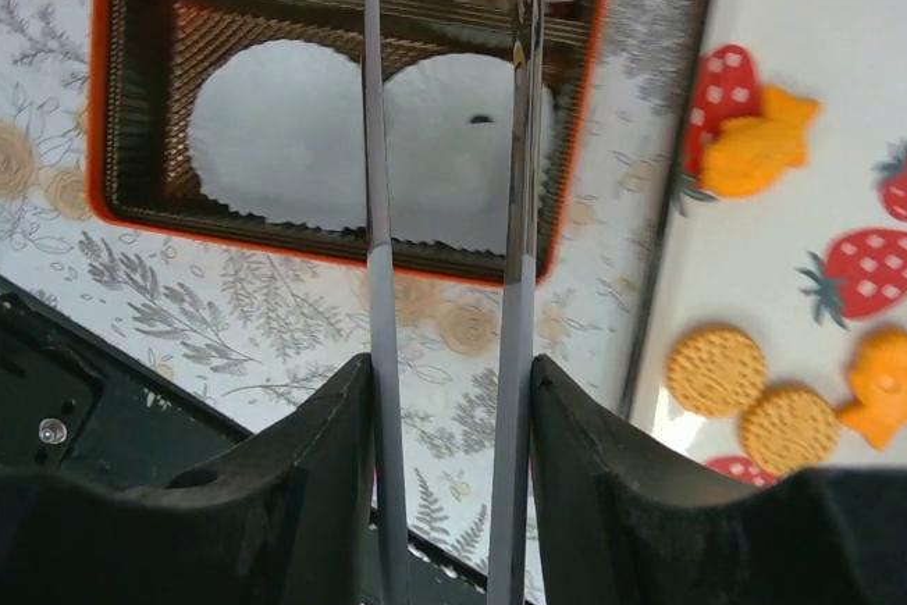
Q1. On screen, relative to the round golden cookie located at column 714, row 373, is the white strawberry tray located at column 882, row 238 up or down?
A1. Up.

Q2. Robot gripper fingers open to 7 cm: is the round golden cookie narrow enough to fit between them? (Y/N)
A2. Y.

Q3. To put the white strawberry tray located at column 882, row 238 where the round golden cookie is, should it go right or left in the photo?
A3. Left.

